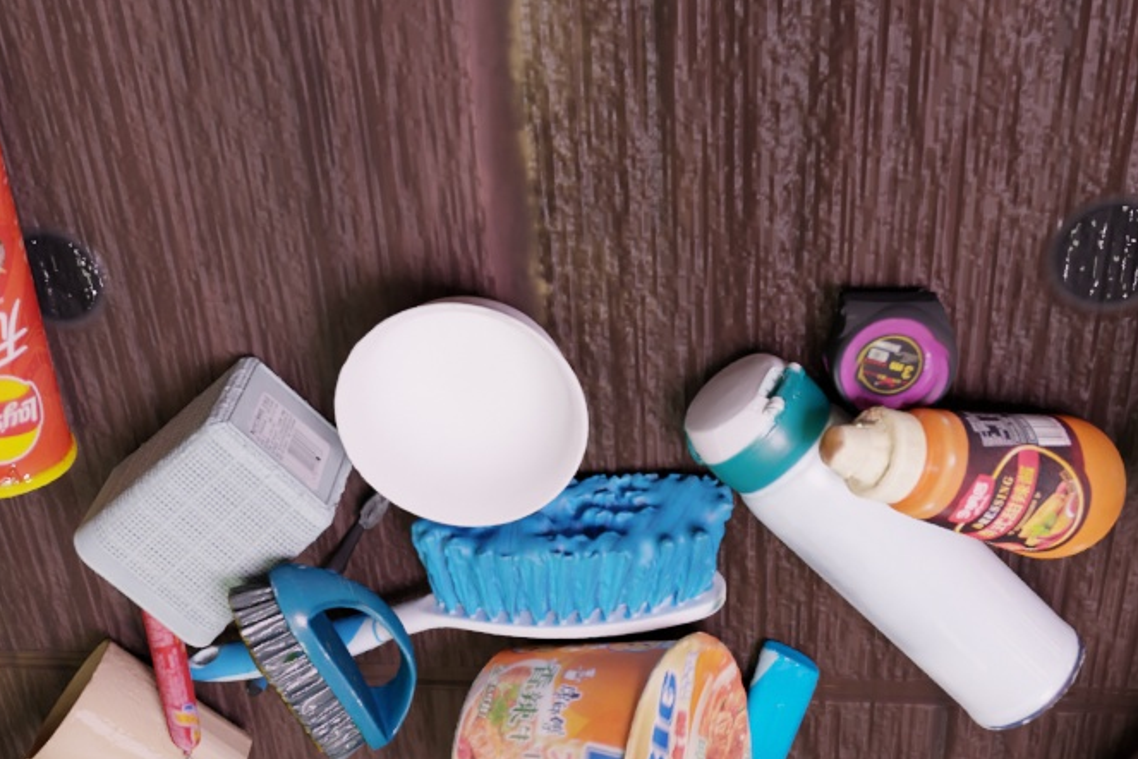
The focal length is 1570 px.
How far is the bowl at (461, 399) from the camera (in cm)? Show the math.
Edges: (332, 415), (588, 415)
Physical size across the line of sight ≈ 12.2 cm
Apparent size = 588 - 332 = 256 px
Depth = focal length * physical size / apparent size = 1570 * 12.2 / 256 = 74.8 cm
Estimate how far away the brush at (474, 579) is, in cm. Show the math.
Edges: (189, 661), (725, 595)
Physical size across the line of sight ≈ 28.4 cm
Apparent size = sqrt((725 - 189)^2 + (661 - 595)^2) = 540 px
Depth = focal length * physical size / apparent size = 1570 * 28.4 / 540 = 82.6 cm
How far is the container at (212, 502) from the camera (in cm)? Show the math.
Edges: (124, 596), (316, 409)
Physical size across the line of sight ≈ 13.6 cm
Apparent size = sqrt((316 - 124)^2 + (596 - 409)^2) = 268 px
Depth = focal length * physical size / apparent size = 1570 * 13.6 / 268 = 79.7 cm
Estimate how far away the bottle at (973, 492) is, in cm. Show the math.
Edges: (824, 463), (1125, 482)
Physical size across the line of sight ≈ 13.5 cm
Apparent size = sqrt((1125 - 824)^2 + (482 - 463)^2) = 302 px
Depth = focal length * physical size / apparent size = 1570 * 13.5 / 302 = 70.2 cm
